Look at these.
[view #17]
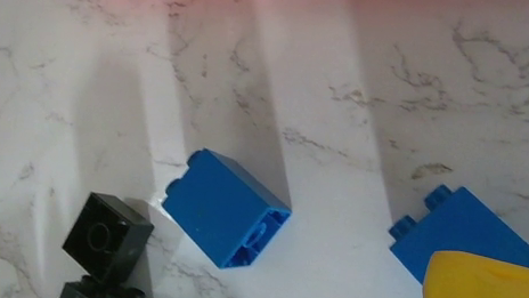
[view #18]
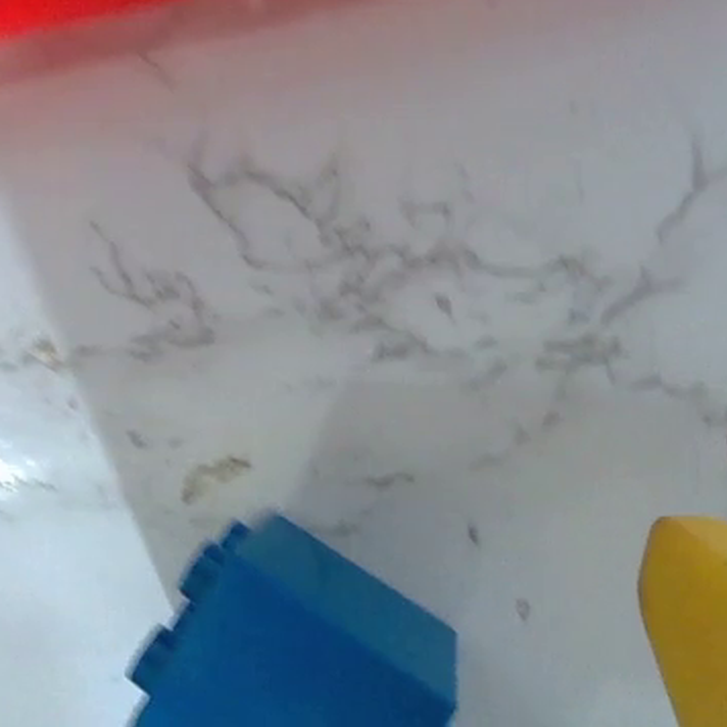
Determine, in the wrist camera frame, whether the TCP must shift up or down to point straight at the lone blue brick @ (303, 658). Down
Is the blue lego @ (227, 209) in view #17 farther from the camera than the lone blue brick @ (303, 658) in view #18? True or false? True
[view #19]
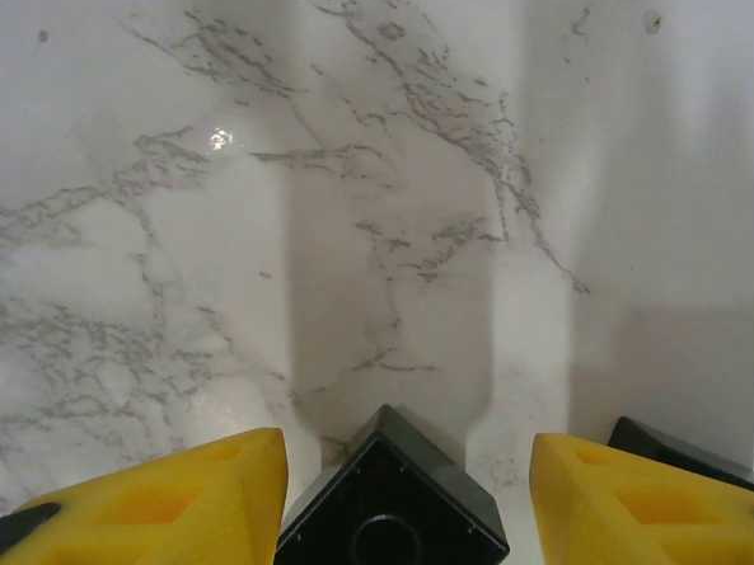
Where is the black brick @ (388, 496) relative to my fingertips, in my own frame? Left 0.1 in / down 0.1 in / back 0.3 in
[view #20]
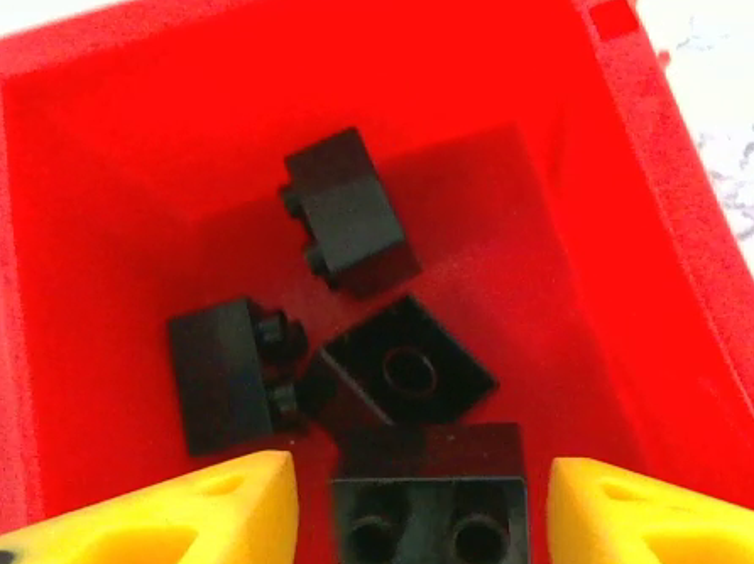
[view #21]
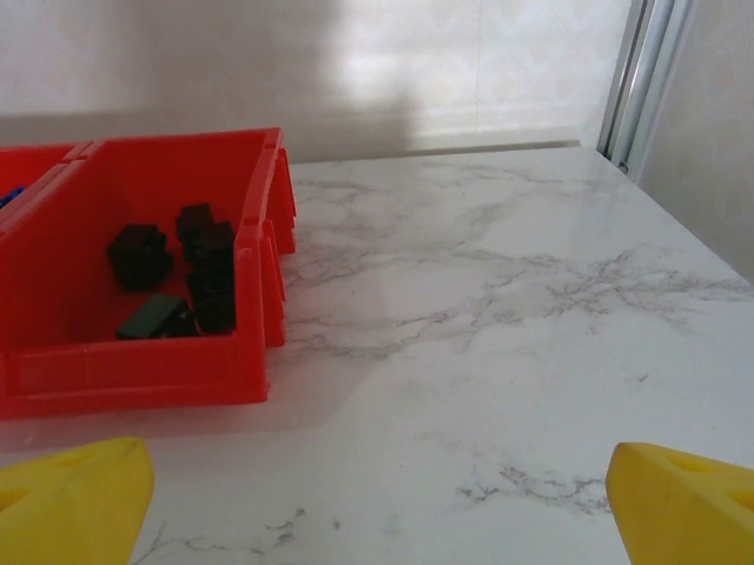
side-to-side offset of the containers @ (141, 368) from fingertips Left 3.9 in
